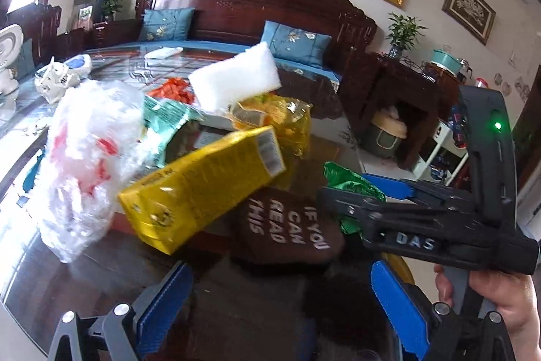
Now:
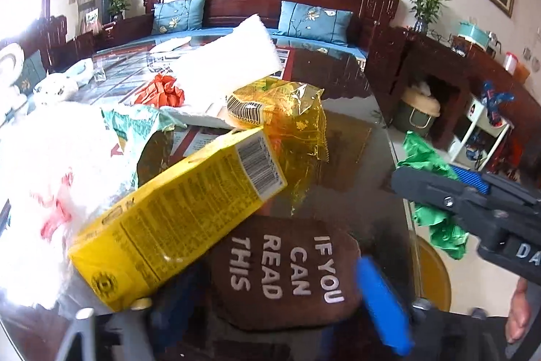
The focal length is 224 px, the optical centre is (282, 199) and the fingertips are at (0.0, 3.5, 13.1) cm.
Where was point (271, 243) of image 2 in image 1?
[276, 205]
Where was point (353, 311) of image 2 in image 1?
[335, 256]
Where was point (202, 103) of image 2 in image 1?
[209, 108]
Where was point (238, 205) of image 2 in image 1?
[255, 177]
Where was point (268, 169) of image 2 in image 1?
[275, 156]
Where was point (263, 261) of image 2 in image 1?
[270, 218]
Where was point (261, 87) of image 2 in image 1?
[259, 99]
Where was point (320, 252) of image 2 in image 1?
[308, 218]
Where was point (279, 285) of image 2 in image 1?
[282, 235]
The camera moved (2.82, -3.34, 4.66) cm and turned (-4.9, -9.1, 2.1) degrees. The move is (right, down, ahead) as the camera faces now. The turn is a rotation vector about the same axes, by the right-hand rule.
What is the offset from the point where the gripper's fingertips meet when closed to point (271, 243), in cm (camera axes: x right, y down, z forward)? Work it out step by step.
Match in image 1: (276, 205)
Lens distortion: small
Corrected for the turn = (276, 205) rotated by (4.9, 9.1, -2.1) degrees = (312, 185)
Disparity in y = 185 - 243 = -58 px
Pixels from centre = 185 - 199 = -14 px
Depth = (focal length * move down - pixels from centre * move ahead) / disparity = (224 * (-3.34) - (-14) * 4.66) / (-58) = (-748.16 - (-65.24)) / (-58) = -682.92 / (-58) = 11.8 cm
Right of the camera = (x - centre x) * depth / focal length = (271 - 282) * 11.8 / 224 = -0.6 cm
Down from the camera = (y - centre y) * depth / focal length = (243 - 199) * 11.8 / 224 = 2.3 cm
Offset = (right, down, depth) - fingertips = (-0.6, 2.3, 11.8) - (0.0, 3.5, 13.1) = (-0.6, -1.2, -1.3) cm
If I closed now, would that point be between the fingertips? maybe
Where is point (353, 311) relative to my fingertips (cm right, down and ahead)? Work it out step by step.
Match in image 1: (335, 256)
Lens distortion: too large to triangulate
Estimated depth: about 11.5 cm
Right of the camera: about 4.2 cm
Down from the camera: about 6.6 cm
Offset = (right, down, depth) - fingertips = (4.2, 6.6, 11.5) - (0.0, 3.5, 13.1) = (4.2, 3.1, -1.6) cm
If I closed now, would that point be between the fingertips? no
